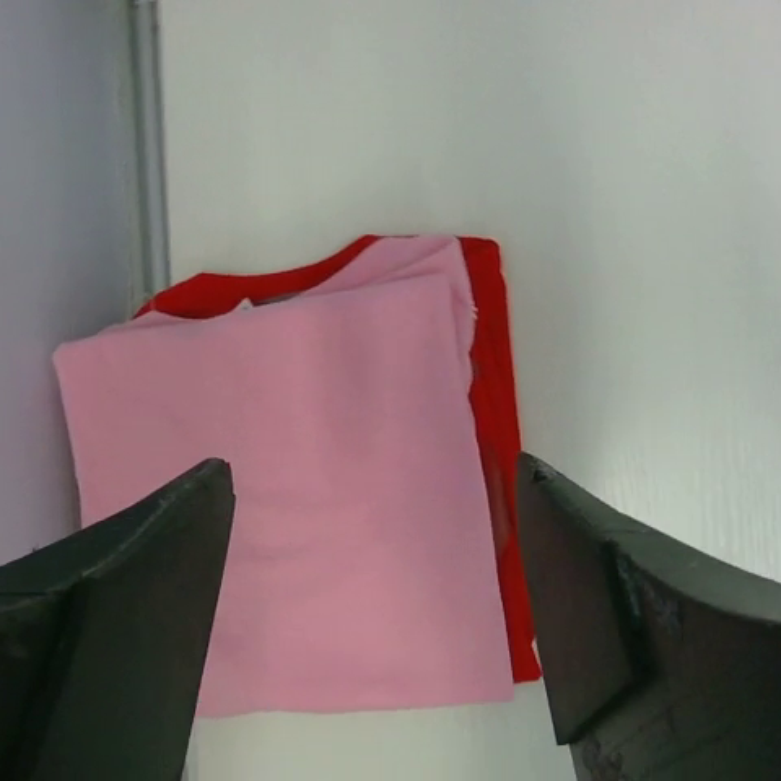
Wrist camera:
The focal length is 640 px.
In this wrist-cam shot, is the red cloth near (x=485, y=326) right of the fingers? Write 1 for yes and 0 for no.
1
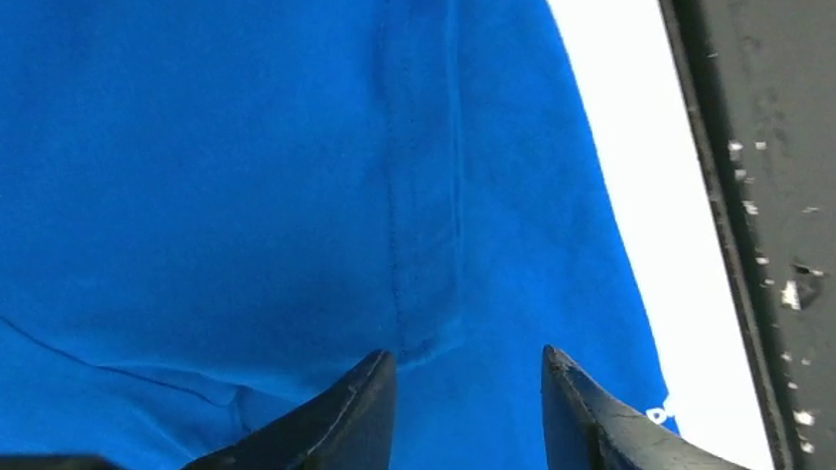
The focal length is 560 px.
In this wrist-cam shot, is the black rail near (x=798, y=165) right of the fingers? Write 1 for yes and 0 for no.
1
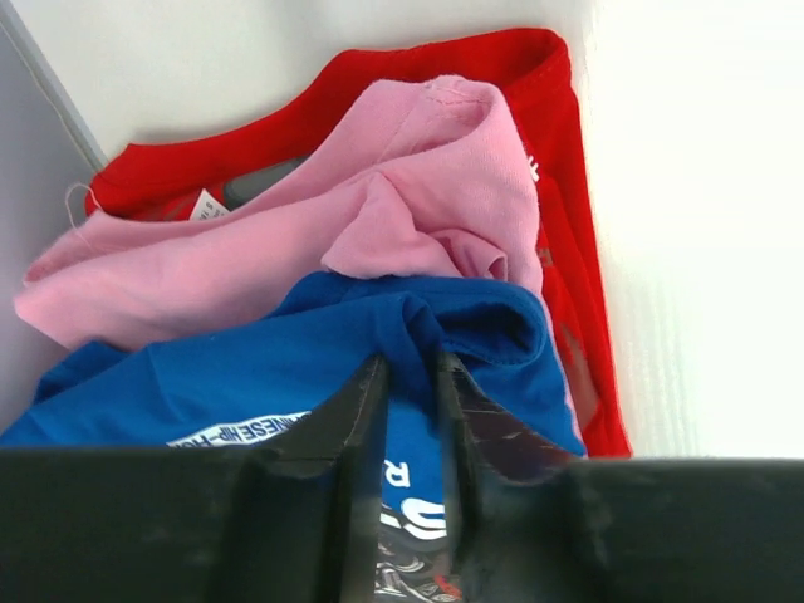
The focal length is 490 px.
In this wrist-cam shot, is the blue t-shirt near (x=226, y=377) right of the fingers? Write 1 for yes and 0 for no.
0
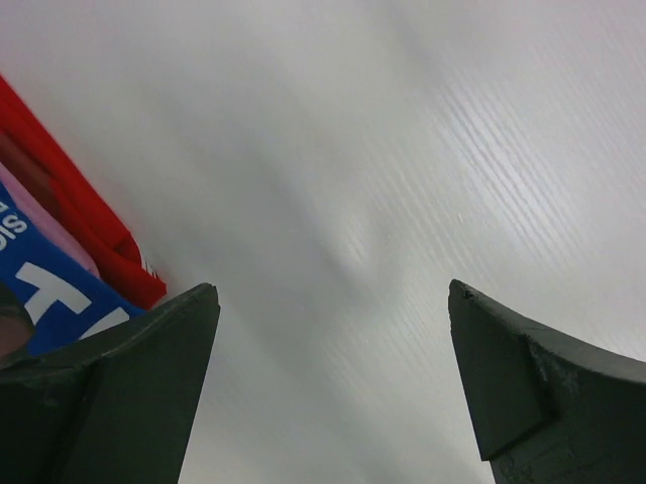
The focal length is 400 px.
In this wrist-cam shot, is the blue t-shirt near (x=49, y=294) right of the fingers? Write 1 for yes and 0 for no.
0
